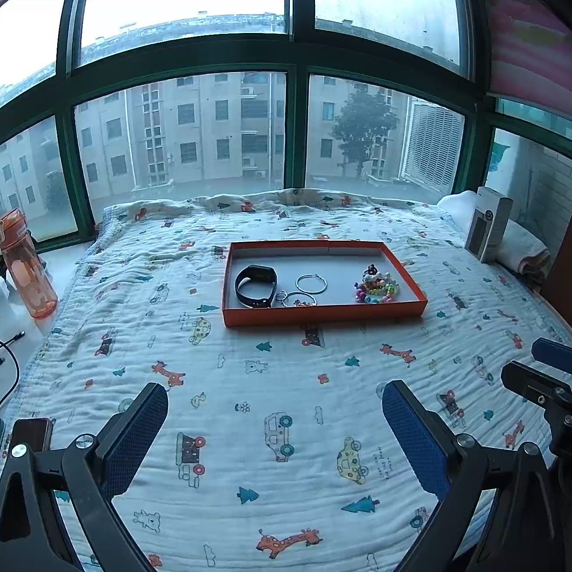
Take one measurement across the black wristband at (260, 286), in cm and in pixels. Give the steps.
True span ≈ 6.5 cm
Endpoints: (235, 283), (276, 289)
Span in the image = √((276 - 235)² + (289 - 283)²) = 41 px
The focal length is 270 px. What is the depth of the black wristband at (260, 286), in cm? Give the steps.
Distance from the camera = focal length · true span / span in the image = 270 · 6.5 / 41 = 42.8 cm
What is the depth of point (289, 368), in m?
0.307
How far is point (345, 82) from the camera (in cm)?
50.7
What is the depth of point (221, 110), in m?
0.533
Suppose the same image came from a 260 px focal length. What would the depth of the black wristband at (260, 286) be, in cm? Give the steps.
Distance from the camera = focal length · true span / span in the image = 260 · 6.5 / 41 = 41.2 cm
